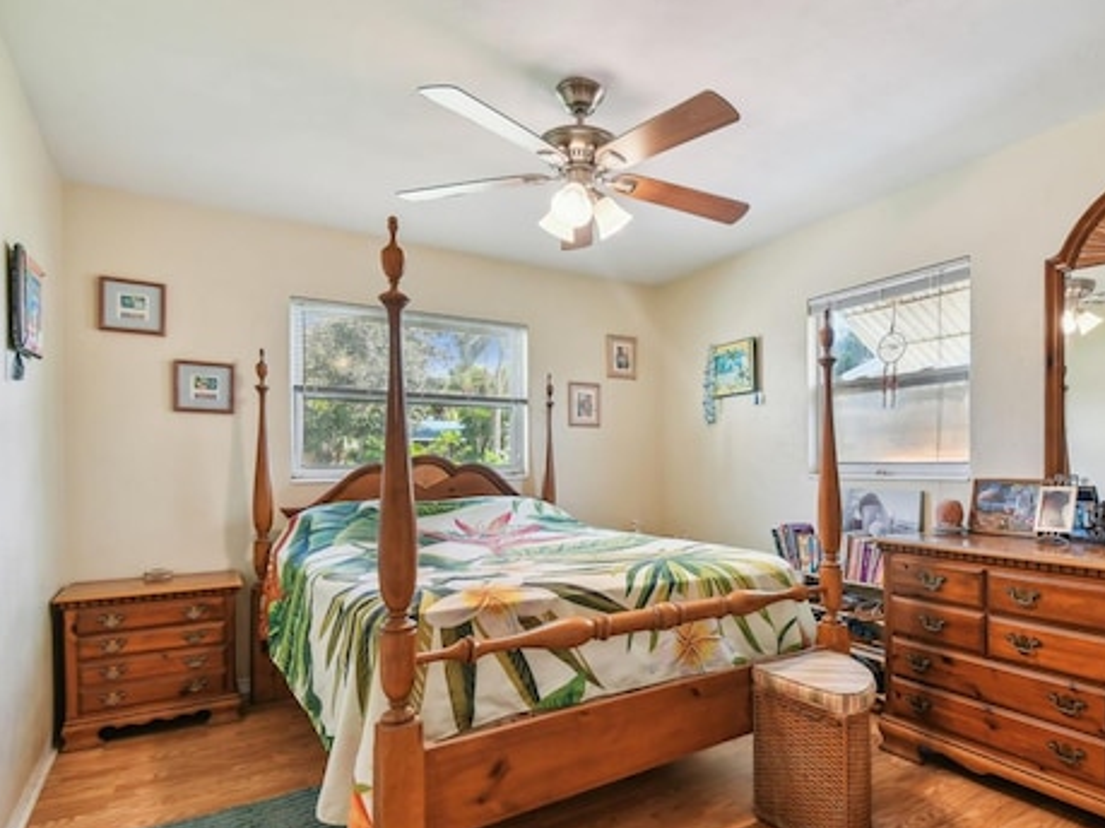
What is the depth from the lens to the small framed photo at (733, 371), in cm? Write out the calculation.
Opposite edges: (733, 340), (733, 397)
Physical size parallel to the image plane ≈ 35.5 cm
Size in the image = 397 - 340 = 57 px
Focal length ≈ 700 px
Distance from the camera = focal length * physical size / size in the image = 700 * 35.5 / 57 = 436.0 cm
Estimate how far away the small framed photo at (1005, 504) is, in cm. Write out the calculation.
Opposite edges: (969, 507), (1037, 507)
Physical size parallel to the image plane ≈ 27.2 cm
Size in the image = 1037 - 969 = 68 px
Distance from the camera = focal length * physical size / size in the image = 700 * 27.2 / 68 = 280.0 cm
